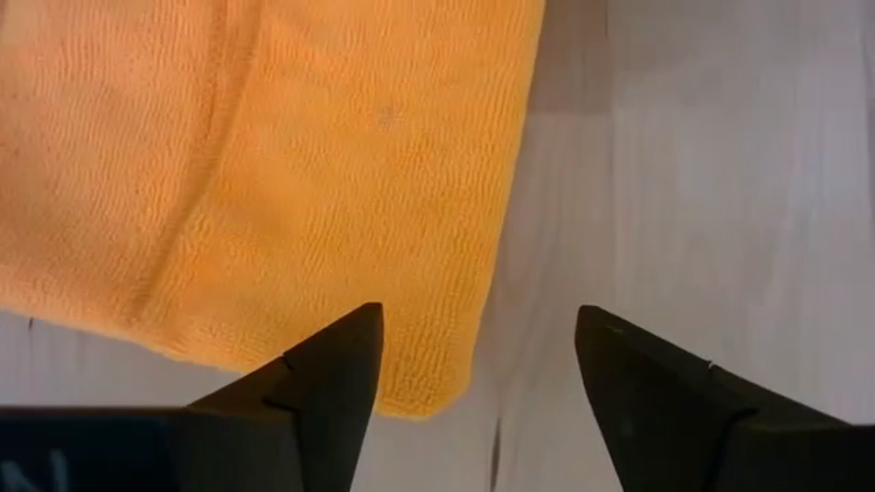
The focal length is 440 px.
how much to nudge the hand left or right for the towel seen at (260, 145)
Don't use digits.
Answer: seven centimetres to the left
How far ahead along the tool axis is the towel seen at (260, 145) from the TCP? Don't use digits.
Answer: five centimetres
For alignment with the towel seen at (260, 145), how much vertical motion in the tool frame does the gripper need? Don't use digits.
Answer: four centimetres up
